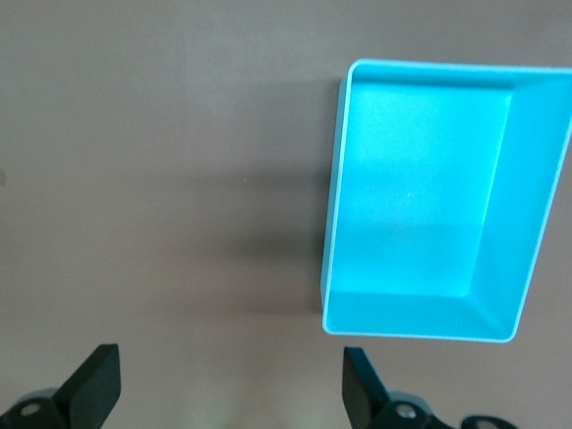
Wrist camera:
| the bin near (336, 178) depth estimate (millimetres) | 436 |
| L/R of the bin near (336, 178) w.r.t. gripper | right |
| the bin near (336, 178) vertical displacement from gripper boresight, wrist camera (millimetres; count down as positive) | -74 |
